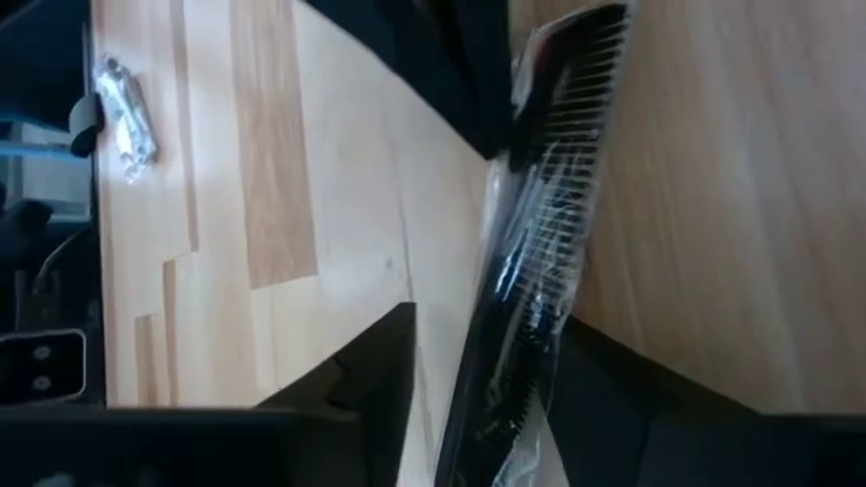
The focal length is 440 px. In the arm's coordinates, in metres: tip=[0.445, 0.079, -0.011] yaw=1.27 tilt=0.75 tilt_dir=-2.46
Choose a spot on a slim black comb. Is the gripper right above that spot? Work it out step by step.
Slim black comb: pixel (533, 272)
Where the gripper would land: (477, 320)
Offset right in the image ≈ 0.019 m
Offset up in the image ≈ 0.012 m
Image right, in the arm's axes = (cos(yaw), sin(yaw)) = (cos(1.27), sin(1.27)) = (0.296, 0.955)
Image up, in the arm's axes = (-sin(yaw), cos(yaw)) = (-0.955, 0.296)
Move = offset right * image right + offset up * image up = 0.019 * (0.296, 0.955) + 0.012 * (-0.955, 0.296) = (-0.006, 0.022) m
Goal = tip + move = (0.445, 0.079) + (-0.006, 0.022) = (0.439, 0.101) m
Distance to move = sqrt((-0.006)^2 + 0.022^2) = 0.023 m
Lined up (within 0.02 m)? 0.023 >= 0.02, so no
